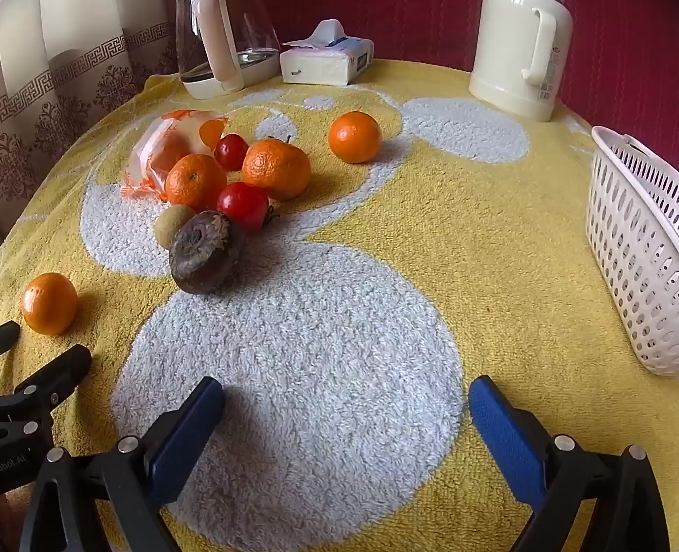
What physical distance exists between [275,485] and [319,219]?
13.3 cm

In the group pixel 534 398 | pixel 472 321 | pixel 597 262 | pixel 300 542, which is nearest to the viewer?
pixel 300 542

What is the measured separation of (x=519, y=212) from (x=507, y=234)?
29mm

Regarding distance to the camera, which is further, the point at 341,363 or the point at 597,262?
the point at 597,262

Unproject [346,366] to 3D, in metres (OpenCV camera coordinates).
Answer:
(0.003, 0.035, 0.115)

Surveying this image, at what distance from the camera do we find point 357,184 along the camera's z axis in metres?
0.19

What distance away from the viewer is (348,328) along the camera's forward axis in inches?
4.95

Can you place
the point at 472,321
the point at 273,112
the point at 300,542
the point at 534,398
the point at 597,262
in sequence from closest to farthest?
the point at 300,542 → the point at 534,398 → the point at 472,321 → the point at 597,262 → the point at 273,112

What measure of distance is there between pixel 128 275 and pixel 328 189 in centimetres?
13.5

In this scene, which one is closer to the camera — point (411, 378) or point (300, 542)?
point (300, 542)

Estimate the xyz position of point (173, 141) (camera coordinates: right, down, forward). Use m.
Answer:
(-0.116, -0.096, 0.174)

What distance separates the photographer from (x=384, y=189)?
7.25 inches

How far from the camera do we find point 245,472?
88 mm

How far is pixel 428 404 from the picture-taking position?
4.06 inches

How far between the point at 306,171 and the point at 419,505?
17.0 cm

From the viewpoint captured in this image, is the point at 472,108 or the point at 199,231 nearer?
the point at 199,231

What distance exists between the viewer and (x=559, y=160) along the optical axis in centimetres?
22.0

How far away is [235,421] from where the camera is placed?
10.1 centimetres

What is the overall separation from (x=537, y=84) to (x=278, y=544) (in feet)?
1.49

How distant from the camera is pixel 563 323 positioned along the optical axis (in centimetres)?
12.1

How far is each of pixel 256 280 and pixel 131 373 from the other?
0.255ft

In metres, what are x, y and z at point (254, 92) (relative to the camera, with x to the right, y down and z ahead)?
(-0.108, -0.236, 0.324)

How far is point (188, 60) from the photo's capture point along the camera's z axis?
1.013 feet
